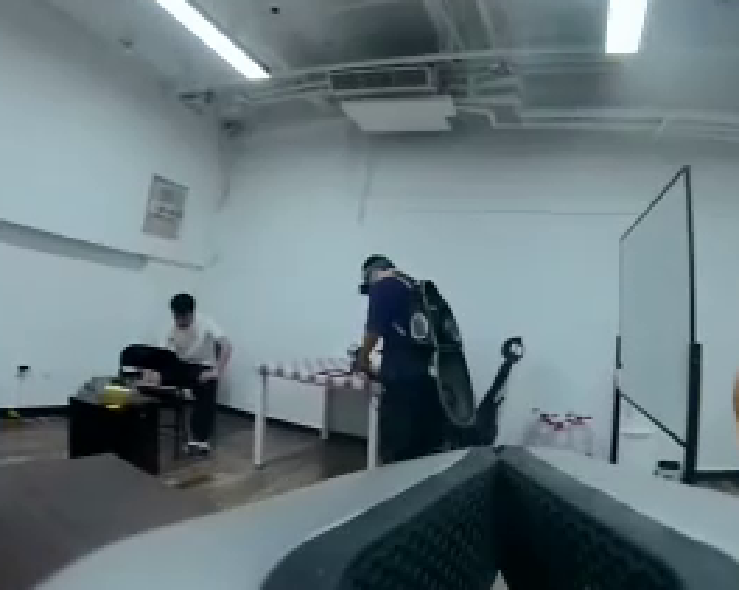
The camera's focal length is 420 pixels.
farther object (the point at (281, 306) | the point at (734, 454)) ... The point at (281, 306)
estimated depth of the point at (345, 362) ... 13 feet
farther object (the point at (538, 219) | the point at (429, 418)) ... The point at (538, 219)
less depth (the point at (662, 225) vs the point at (247, 401)) ... The point at (662, 225)
